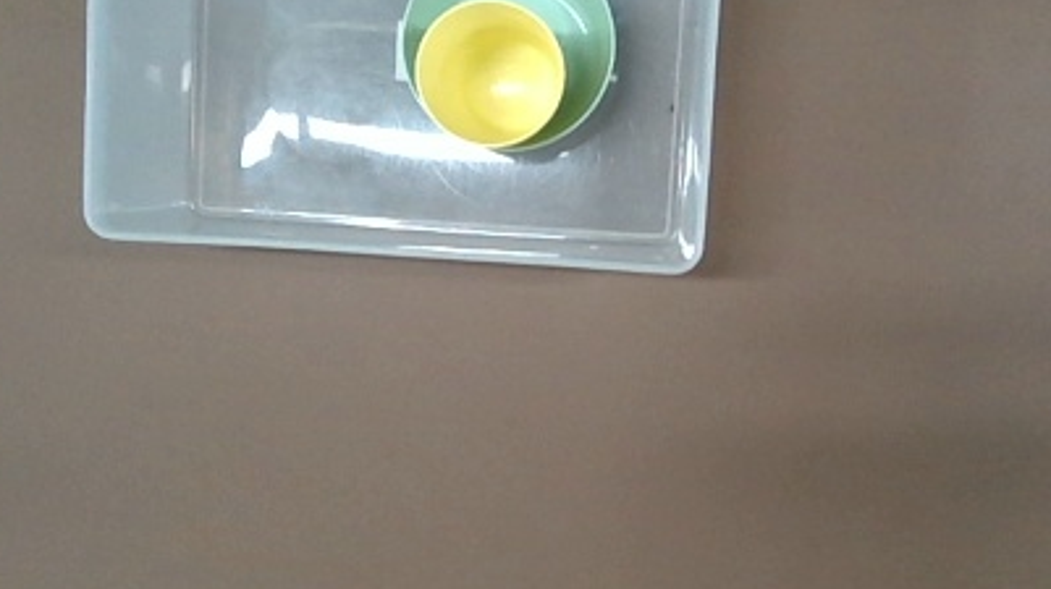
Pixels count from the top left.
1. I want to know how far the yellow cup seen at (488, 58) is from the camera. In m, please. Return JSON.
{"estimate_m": 0.529}
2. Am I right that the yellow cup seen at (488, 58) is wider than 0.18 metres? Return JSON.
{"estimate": false}
